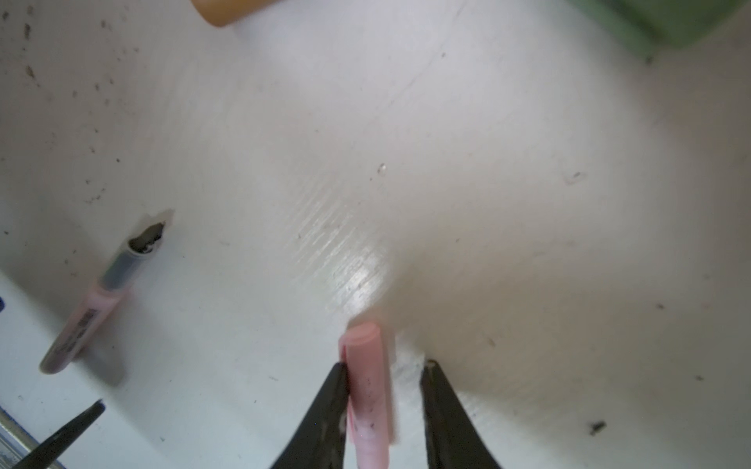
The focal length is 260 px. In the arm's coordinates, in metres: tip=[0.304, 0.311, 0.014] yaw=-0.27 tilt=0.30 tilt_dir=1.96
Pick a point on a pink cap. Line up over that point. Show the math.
Pink cap: at (368, 377)
Going straight down, the gripper lands at: (382, 377)
Gap right in the image: about -0.005 m
Gap up in the image: about 0.002 m
Image right, in the arm's axes = (cos(yaw), sin(yaw)) = (cos(-0.27), sin(-0.27)) = (0.964, -0.267)
Image up, in the arm's axes = (-sin(yaw), cos(yaw)) = (0.267, 0.964)
Move = gap right * image right + gap up * image up = -0.005 * (0.964, -0.267) + 0.002 * (0.267, 0.964) = (-0.004, 0.003) m
New position = tip + move = (0.304, 0.311) + (-0.004, 0.003) = (0.300, 0.314) m
Length of the move = sqrt((-0.004)^2 + 0.003^2) = 0.005 m
Lined up before the move (within 0.02 m)? 0.005 < 0.02, so yes
